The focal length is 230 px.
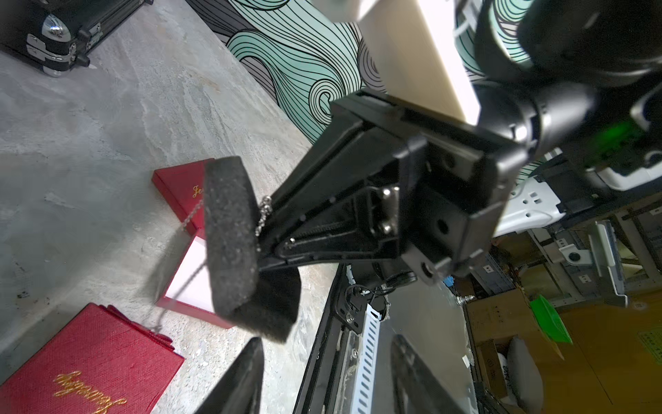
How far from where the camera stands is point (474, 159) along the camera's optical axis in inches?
3.36

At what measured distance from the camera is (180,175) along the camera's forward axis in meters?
0.297

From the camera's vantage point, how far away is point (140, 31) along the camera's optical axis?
15.23 inches

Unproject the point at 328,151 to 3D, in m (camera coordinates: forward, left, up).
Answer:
(0.108, -0.001, 0.026)

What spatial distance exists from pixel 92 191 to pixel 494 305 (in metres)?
2.421

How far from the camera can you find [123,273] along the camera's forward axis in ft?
0.747

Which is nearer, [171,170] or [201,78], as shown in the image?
[171,170]

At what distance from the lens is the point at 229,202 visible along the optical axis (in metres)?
0.090

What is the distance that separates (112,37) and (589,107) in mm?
542

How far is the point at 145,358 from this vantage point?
18.5cm

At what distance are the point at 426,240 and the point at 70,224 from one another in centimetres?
30.9

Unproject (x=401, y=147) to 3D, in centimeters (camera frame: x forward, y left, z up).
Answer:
(9.1, -2.9, 2.3)

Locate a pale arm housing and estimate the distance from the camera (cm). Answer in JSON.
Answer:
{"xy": [422, 65], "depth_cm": 8.9}

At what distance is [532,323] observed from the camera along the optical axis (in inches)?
64.53

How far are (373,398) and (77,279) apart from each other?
0.398 m

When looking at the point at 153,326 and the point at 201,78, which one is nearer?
the point at 153,326

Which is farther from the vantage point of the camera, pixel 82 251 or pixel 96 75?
pixel 96 75

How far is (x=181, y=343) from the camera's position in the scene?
0.233 m
